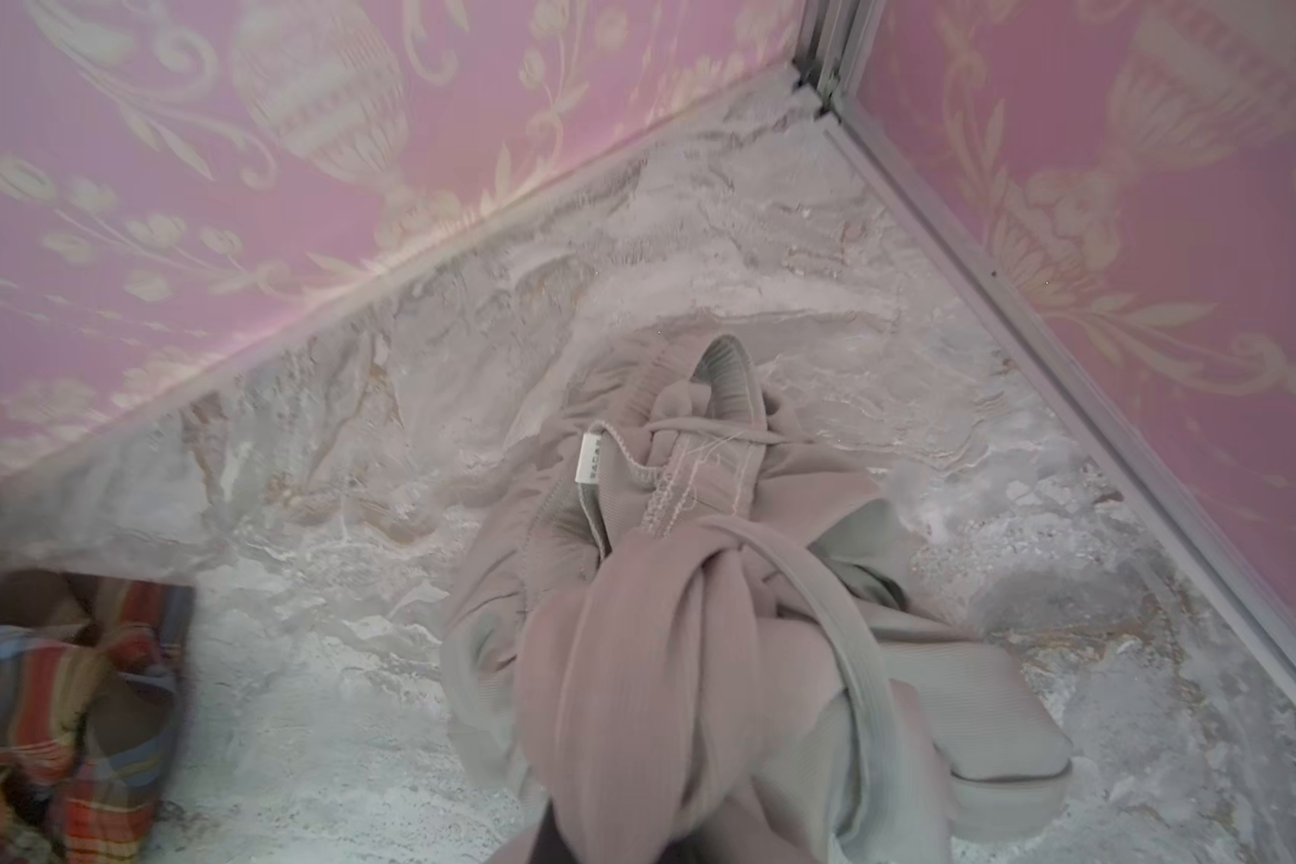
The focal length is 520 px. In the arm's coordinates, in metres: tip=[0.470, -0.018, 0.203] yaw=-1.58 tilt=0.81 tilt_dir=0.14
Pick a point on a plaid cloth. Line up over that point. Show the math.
Plaid cloth: at (20, 672)
Where the gripper would land: (598, 743)
Offset right in the image ≈ -0.317 m
Offset up in the image ≈ 0.003 m
Image right, in the arm's axes = (cos(yaw), sin(yaw)) = (cos(-1.58), sin(-1.58)) = (-0.009, -1.000)
Image up, in the arm's axes = (-sin(yaw), cos(yaw)) = (1.000, -0.009)
Move = offset right × image right + offset up × image up = -0.317 × (-0.009, -1.000) + 0.003 × (1.000, -0.009) = (0.006, 0.317) m
Target = tip + move = (0.470, -0.018) + (0.006, 0.317) = (0.476, 0.299) m
Length of the move = √(0.006² + 0.317²) = 0.317 m
Lined up to begin with (within 0.02 m)? 0.317 ≥ 0.02, so no
